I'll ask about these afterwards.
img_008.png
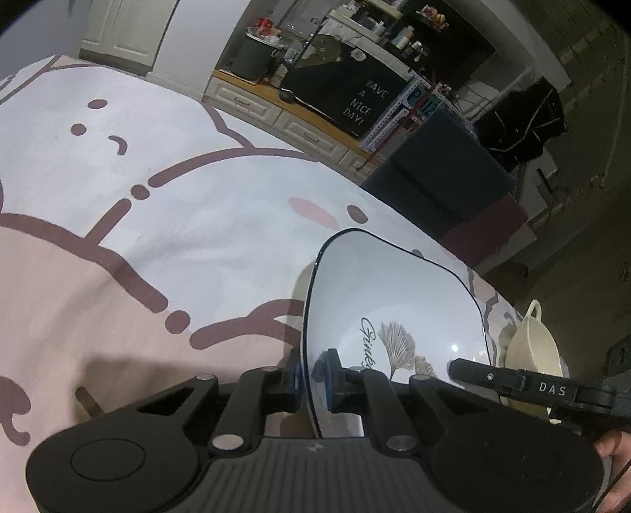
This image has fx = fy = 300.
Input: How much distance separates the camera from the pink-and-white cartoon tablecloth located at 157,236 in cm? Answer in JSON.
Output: {"value_cm": 15.8}
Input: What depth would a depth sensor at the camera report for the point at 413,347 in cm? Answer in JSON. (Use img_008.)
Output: {"value_cm": 20.3}
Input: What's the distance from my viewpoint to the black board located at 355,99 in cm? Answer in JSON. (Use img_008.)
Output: {"value_cm": 144.5}
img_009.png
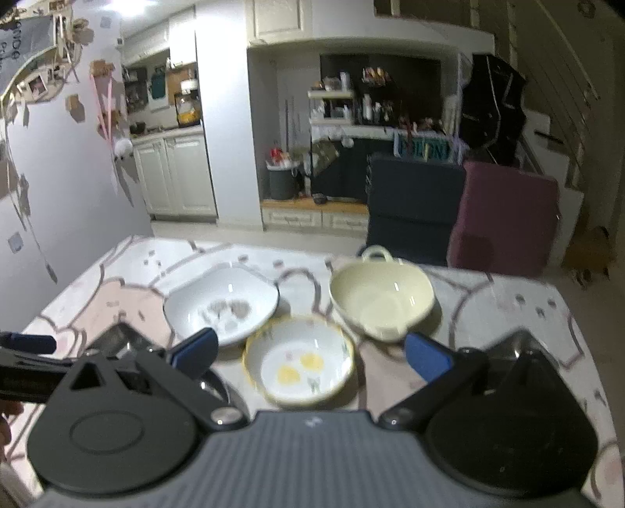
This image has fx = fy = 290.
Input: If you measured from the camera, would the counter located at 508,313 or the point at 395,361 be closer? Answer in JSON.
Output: {"value": "point at 395,361"}
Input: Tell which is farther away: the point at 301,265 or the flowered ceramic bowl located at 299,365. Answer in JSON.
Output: {"value": "point at 301,265"}
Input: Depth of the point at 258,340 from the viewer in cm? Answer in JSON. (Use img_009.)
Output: {"value_cm": 40.3}
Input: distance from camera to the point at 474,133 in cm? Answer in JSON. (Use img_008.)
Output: {"value_cm": 135.8}
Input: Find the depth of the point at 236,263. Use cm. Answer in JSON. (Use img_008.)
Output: {"value_cm": 18.1}
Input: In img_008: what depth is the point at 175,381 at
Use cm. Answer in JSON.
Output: {"value_cm": 12.7}
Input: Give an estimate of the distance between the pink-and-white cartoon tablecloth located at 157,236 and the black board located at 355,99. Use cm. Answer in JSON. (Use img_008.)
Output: {"value_cm": 170.0}
